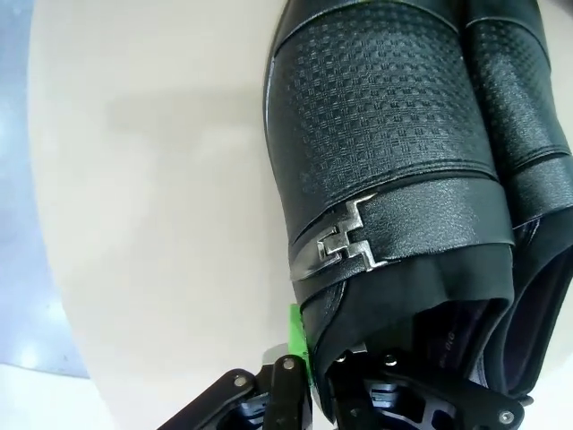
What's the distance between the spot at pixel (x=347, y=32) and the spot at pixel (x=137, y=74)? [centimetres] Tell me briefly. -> About 10.2 centimetres apart.
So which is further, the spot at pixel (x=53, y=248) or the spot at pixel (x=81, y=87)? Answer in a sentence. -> The spot at pixel (x=53, y=248) is further.
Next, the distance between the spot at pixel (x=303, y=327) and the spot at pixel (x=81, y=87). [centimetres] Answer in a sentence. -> I'd say 15.7 centimetres.
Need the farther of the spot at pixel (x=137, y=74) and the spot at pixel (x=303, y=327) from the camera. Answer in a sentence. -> The spot at pixel (x=137, y=74), it's more distant.
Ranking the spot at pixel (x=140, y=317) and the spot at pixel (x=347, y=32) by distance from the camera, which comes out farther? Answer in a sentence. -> That's the spot at pixel (x=140, y=317).
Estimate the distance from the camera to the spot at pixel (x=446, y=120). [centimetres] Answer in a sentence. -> The depth is 10.1 centimetres.
